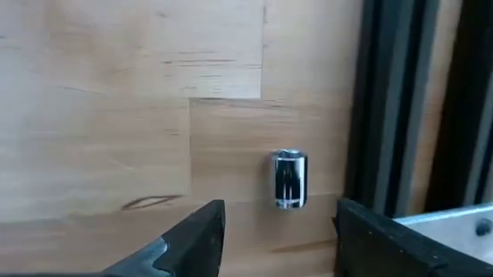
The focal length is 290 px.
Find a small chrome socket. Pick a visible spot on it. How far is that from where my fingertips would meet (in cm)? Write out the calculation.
Where the fingertips would meet: pixel (283, 211), depth ≈ 10.9 cm
Small chrome socket: pixel (289, 179), depth ≈ 12.2 cm
Forward = object depth − fingertip depth = 12.2 − 10.9 = 1.3 cm
Right of the fingertips ≈ 0.4 cm
Down from the fingertips ≈ -1.2 cm
Straight-line distance = √(forward² + right² + down²) = √(1.3² + 0.4² + (-1.2)²) = 1.8 cm
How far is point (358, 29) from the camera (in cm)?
12.3
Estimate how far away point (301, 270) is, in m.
0.144
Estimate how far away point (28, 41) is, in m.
0.090
